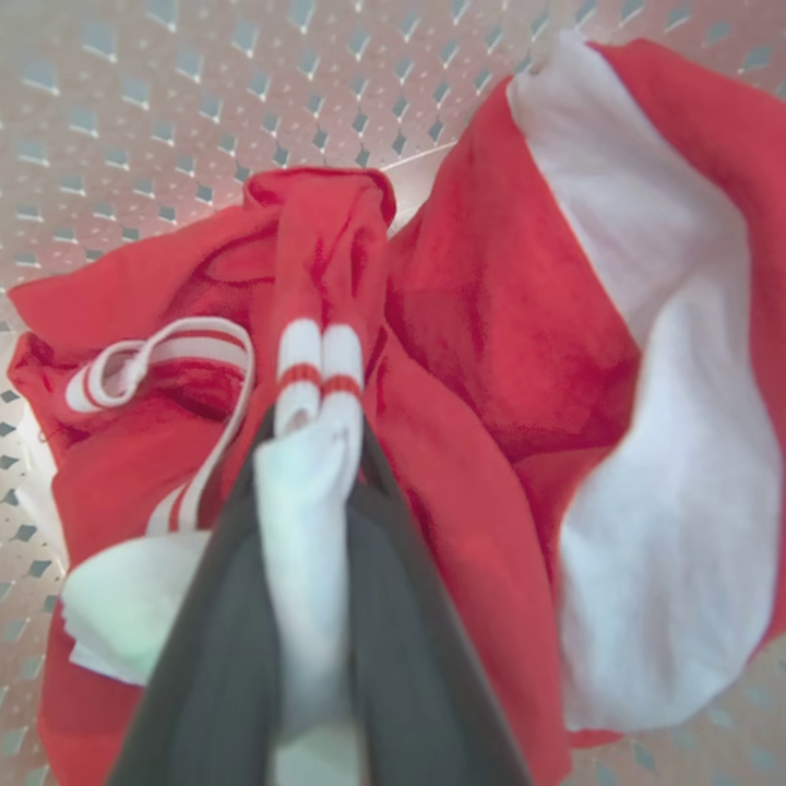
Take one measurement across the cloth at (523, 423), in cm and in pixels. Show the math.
Physical size ~ 13.0 cm
Edge pixels: (423, 206), (664, 725)
Size in pixels = sqrt((664 - 423)**2 + (725 - 206)**2) = 572 px
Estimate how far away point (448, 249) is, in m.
0.140
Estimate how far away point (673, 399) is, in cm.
9.8
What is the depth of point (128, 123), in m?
0.111
